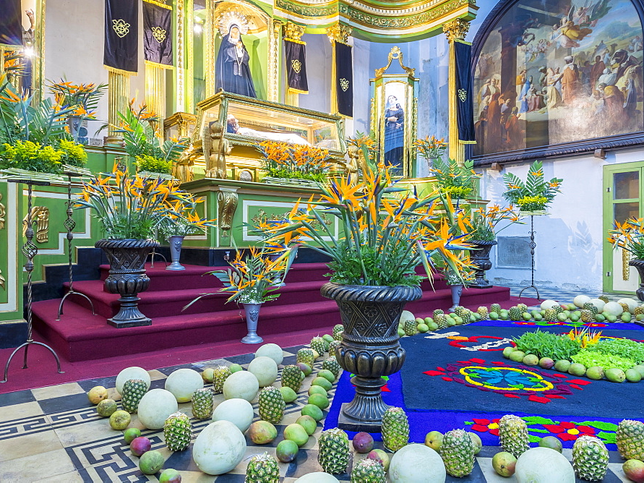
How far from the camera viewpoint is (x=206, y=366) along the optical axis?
3.31 m

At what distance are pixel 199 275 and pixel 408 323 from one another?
7.27 feet

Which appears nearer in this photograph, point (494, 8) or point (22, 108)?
point (22, 108)

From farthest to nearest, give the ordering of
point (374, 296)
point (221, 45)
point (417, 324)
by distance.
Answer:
point (221, 45) → point (417, 324) → point (374, 296)

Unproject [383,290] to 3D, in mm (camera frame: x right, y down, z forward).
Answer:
(270, 214, 2047)

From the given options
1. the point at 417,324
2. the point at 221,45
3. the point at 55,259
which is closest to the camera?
the point at 417,324

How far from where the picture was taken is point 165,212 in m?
3.99

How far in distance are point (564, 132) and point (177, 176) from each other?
7.52 metres

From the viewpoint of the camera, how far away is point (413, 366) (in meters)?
3.23

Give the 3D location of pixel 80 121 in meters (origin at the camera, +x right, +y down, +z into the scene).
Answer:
(-2.54, -1.26, 4.96)

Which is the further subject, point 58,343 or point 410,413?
point 58,343

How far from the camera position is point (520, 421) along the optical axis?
6.20 ft

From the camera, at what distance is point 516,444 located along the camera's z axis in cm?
184

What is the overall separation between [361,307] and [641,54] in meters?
8.91

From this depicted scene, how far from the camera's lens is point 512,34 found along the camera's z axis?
10304 millimetres

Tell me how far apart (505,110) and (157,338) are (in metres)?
9.31

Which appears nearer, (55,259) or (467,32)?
(55,259)

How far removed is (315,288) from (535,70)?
25.8 ft

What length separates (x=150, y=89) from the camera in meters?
8.44

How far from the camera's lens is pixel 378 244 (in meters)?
2.26

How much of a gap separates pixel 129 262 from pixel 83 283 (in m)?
1.81

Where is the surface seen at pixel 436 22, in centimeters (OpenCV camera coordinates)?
(270, -518, 1100)

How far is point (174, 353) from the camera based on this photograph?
3680 mm
